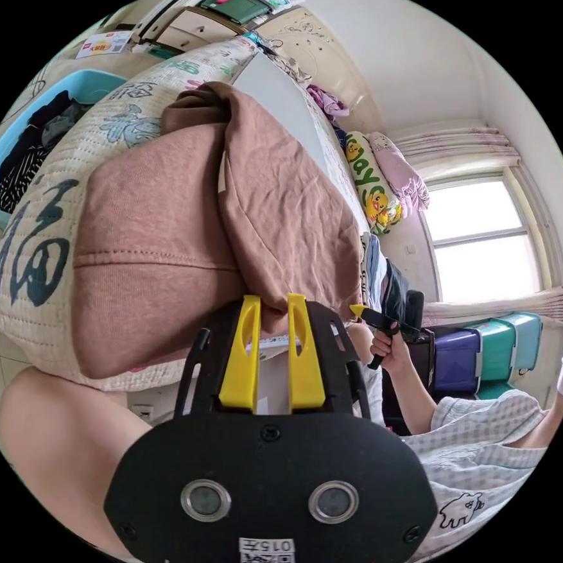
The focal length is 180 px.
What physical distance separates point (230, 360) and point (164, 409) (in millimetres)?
628

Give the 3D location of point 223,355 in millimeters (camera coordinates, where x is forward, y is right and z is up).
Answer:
(74, -26, -33)

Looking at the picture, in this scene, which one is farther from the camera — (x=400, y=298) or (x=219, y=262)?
(x=400, y=298)

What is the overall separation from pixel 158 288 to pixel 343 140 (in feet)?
6.568

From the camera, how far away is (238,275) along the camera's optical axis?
158 mm

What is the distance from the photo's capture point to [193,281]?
4.66 inches

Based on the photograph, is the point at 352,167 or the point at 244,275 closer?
the point at 244,275

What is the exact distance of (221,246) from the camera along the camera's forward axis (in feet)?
0.484

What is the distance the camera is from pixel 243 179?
0.177 metres

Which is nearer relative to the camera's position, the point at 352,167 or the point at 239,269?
the point at 239,269

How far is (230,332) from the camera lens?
87 mm

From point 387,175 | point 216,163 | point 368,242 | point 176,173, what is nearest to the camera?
point 176,173

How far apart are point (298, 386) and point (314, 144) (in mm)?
749

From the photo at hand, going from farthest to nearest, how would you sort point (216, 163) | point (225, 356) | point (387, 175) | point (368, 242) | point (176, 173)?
1. point (387, 175)
2. point (368, 242)
3. point (216, 163)
4. point (176, 173)
5. point (225, 356)

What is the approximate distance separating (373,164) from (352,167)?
0.189 metres

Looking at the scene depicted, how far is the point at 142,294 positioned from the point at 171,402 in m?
0.607

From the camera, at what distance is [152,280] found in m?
0.088

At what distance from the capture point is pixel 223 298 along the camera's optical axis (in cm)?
14.2

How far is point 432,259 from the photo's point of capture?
137.0cm

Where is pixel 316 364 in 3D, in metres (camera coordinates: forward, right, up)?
(0.073, 0.016, -0.036)

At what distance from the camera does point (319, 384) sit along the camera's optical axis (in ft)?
0.213

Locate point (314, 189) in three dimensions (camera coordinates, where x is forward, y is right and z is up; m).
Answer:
(0.311, 0.063, 0.173)

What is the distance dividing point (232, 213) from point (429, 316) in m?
1.656
